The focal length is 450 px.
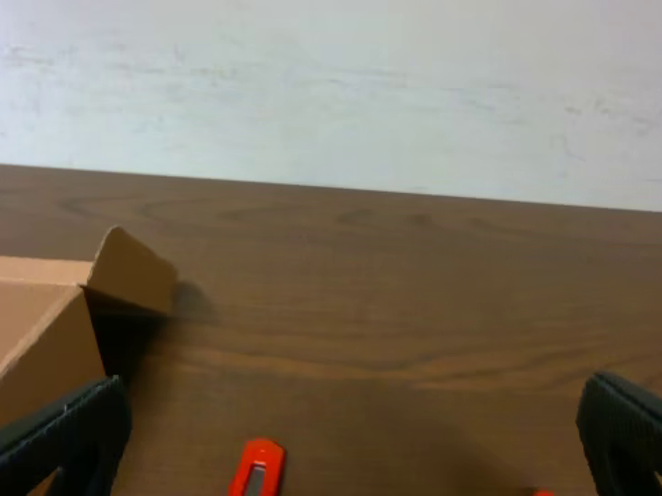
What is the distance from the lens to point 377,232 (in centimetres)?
51.9

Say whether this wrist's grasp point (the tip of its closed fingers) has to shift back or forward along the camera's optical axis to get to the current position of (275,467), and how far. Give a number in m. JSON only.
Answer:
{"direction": "forward", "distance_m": 0.159}

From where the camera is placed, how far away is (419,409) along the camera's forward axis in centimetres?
30.6

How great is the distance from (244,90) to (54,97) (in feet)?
0.79

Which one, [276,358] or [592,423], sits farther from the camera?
[276,358]

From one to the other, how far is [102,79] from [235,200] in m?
0.21

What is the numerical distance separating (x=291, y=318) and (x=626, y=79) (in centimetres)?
49.4

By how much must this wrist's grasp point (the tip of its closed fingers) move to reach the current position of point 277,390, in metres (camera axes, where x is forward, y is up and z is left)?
(0.219, -0.065, 0.039)

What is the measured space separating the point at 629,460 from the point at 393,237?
43.9 cm

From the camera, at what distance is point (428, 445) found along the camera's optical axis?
0.925ft

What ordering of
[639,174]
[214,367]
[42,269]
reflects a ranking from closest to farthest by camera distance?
[214,367] → [42,269] → [639,174]

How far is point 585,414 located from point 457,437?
22.0 cm

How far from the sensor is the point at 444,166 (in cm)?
58.8

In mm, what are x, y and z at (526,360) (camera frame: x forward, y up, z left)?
(353, -90, -156)

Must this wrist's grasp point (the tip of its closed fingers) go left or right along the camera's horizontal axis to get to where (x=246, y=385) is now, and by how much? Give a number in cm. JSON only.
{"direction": "left", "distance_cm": 6.1}

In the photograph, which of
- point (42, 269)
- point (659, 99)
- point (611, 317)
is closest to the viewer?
point (42, 269)

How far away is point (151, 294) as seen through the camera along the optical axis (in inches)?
12.90

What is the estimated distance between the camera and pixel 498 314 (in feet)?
1.31

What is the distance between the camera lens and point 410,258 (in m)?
0.48

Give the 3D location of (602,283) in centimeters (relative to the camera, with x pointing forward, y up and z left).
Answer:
(45.6, -3.7, -28.1)

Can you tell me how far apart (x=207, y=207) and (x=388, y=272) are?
24.0 cm

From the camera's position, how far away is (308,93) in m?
0.54

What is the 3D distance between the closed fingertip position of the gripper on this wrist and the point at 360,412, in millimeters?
221

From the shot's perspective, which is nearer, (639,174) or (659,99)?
(659,99)

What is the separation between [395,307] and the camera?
1.317 ft

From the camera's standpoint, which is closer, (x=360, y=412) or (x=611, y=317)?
(x=360, y=412)

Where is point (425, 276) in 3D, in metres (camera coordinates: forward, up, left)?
(0.449, -0.028, -0.095)
